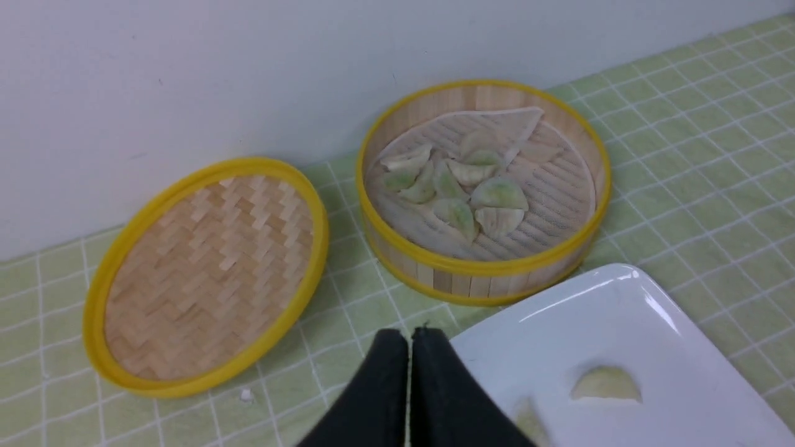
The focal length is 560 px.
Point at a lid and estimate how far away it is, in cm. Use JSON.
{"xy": [205, 281], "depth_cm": 56.7}
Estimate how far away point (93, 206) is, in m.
0.609
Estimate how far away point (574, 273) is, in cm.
56.9
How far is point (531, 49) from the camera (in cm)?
67.8
